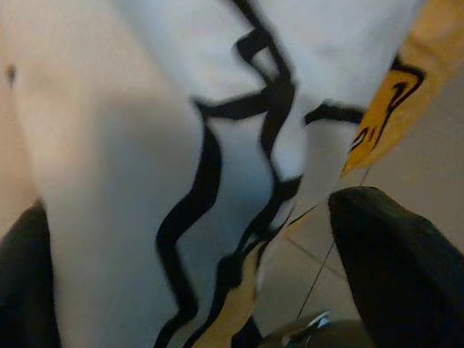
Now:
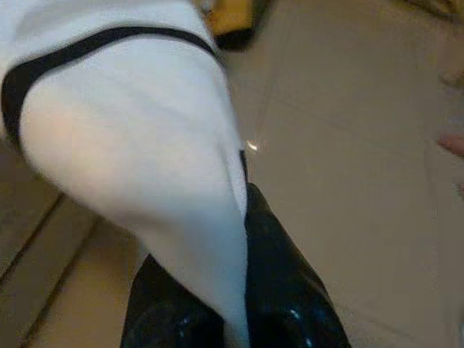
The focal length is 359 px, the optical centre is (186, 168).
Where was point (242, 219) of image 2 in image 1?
on the gripper
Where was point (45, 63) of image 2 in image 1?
moved
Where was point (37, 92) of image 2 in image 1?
moved
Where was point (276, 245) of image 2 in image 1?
on the gripper
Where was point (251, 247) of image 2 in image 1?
on the gripper
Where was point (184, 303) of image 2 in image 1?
on the gripper
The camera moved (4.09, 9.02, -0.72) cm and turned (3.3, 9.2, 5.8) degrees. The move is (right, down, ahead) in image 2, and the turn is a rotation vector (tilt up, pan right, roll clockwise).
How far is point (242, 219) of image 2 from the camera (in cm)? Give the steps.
Match in image 1: it moves with the camera, so can't triangulate
Depth by eye ~ 6.4 cm
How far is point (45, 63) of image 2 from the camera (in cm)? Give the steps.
Match in image 1: it moved, so can't triangulate
Depth by eye ~ 8.3 cm
